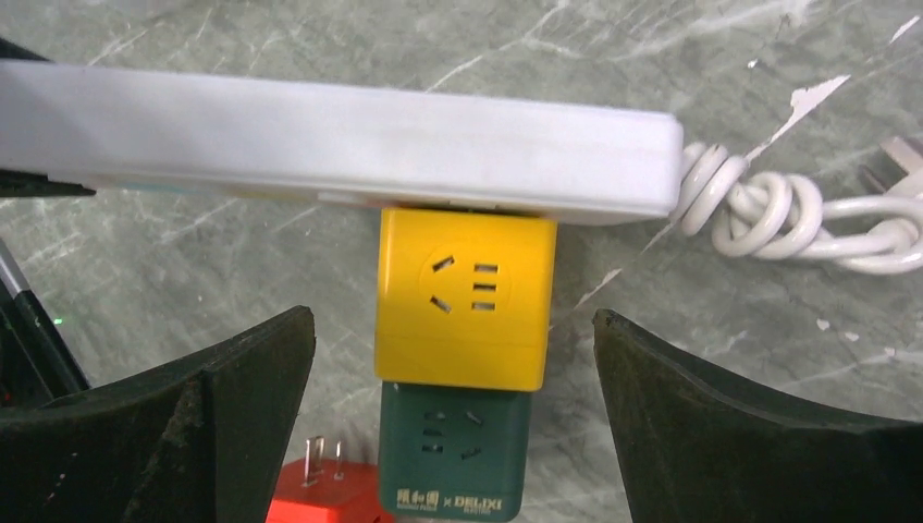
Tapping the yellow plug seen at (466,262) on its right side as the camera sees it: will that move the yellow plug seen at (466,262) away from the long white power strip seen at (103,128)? No
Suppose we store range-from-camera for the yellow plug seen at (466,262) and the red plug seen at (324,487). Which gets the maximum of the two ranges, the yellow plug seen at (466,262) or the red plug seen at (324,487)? The red plug
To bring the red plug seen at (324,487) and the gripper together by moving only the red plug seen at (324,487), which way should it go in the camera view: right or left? Right
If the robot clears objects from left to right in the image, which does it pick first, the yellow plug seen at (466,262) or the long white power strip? The long white power strip
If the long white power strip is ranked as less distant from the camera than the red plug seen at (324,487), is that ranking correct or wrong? Correct
